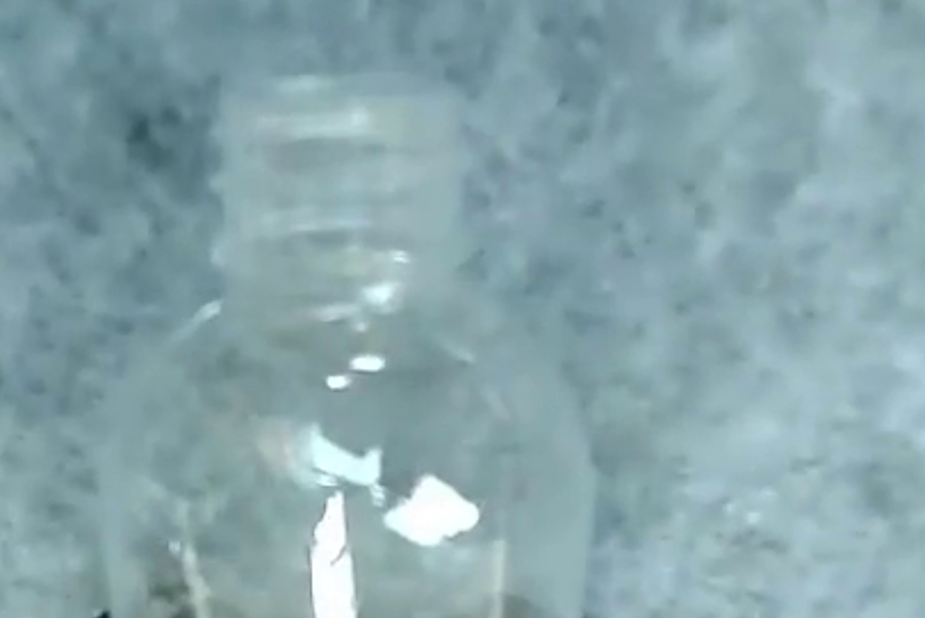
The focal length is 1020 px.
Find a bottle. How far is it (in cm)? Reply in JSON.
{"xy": [347, 470], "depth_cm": 10.3}
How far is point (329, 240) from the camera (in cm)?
9.6
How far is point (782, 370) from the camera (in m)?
0.100
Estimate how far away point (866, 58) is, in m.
0.088
